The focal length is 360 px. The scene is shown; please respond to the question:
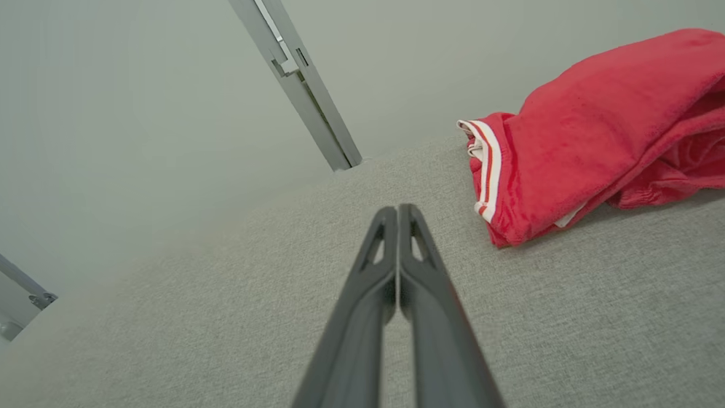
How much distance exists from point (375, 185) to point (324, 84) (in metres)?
0.39

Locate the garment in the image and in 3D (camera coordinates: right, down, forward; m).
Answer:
(646, 123), at (0.172, -0.048, 0.200)

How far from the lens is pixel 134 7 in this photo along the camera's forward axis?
0.66 m

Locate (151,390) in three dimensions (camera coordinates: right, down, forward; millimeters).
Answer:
(-175, 155, 309)

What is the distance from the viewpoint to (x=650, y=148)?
20.1 centimetres

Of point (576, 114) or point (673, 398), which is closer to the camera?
point (673, 398)

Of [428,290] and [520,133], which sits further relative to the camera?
[520,133]

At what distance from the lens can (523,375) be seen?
189mm

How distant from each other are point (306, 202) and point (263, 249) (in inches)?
3.35

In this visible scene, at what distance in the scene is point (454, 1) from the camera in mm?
620

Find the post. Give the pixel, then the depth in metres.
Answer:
[283, 50], 0.693 metres

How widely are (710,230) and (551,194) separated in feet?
0.30

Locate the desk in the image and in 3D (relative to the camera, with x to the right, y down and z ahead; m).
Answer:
(646,334), at (0.146, 0.067, 0.174)

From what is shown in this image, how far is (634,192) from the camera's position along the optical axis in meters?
0.22

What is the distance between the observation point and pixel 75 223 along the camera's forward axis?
957mm

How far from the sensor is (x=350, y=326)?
0.227ft

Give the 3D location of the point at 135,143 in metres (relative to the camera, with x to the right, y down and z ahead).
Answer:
(-0.508, -0.135, 0.817)

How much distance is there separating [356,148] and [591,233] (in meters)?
0.61

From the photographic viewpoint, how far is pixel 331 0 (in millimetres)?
634

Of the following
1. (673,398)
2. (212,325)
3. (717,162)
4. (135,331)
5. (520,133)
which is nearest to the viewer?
(673,398)
